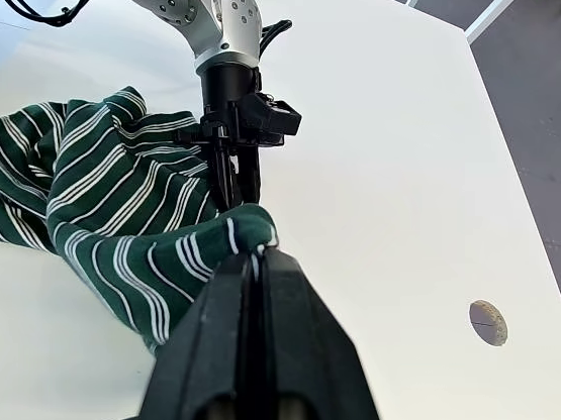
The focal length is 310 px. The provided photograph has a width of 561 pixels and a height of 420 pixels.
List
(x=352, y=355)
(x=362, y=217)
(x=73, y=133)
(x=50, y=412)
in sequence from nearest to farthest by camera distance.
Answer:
(x=352, y=355), (x=50, y=412), (x=73, y=133), (x=362, y=217)

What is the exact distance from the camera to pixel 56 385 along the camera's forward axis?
0.196 m

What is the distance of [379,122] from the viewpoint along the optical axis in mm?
449

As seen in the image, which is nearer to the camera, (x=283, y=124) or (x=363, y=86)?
(x=283, y=124)

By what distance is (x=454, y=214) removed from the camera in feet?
1.325

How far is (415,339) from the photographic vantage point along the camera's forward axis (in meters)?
0.306

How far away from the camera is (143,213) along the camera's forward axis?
259 mm

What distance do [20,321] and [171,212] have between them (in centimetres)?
13.2

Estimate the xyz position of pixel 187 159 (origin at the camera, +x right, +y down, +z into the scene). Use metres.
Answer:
(-0.091, -0.050, 0.299)

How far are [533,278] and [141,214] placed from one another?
0.455 m

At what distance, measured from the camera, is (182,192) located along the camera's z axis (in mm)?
276

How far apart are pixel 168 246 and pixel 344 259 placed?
249 millimetres

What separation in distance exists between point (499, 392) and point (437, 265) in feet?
0.438

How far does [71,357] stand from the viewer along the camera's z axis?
0.678 feet

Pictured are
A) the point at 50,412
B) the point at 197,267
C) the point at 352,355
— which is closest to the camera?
the point at 352,355

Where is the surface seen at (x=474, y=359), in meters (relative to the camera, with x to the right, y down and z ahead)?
(0.196, 0.152, 0.313)

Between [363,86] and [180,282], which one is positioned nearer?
[180,282]

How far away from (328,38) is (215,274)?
0.529 meters

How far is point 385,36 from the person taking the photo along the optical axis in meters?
0.565

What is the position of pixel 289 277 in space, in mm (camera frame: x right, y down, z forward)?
(2, 17, 75)

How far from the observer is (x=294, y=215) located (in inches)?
13.07

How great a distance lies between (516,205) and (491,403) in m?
0.274

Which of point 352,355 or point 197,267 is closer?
point 352,355
